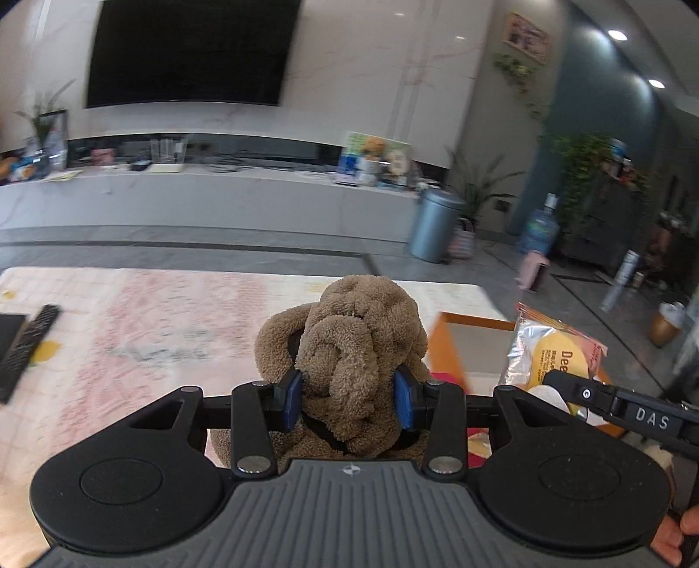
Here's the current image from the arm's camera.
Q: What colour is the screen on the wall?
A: The screen on the wall is black.
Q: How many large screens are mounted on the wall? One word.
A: One
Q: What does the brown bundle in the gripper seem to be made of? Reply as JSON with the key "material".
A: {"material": "fluffy fabric"}
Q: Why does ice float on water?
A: Ice floats because it is less dense than liquid water.
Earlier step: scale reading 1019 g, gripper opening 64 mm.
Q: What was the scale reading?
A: The scale reading was 1019 g.
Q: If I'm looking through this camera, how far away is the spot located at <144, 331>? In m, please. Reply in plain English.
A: About 0.42 metres.
